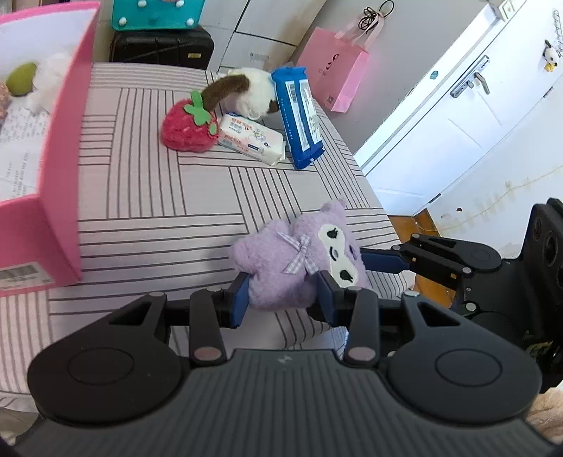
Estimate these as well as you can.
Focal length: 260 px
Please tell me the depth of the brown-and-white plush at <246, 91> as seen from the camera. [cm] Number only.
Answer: 27.1
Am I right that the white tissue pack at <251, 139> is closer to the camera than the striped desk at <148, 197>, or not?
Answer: no
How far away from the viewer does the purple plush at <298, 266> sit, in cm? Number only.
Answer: 15.8
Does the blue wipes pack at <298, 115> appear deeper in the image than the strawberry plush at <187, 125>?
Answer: yes
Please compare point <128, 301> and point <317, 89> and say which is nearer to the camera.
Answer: point <128, 301>
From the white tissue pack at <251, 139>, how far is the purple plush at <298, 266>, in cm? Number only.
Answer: 17.8
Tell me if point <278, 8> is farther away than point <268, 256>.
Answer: yes
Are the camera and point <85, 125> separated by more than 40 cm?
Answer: no
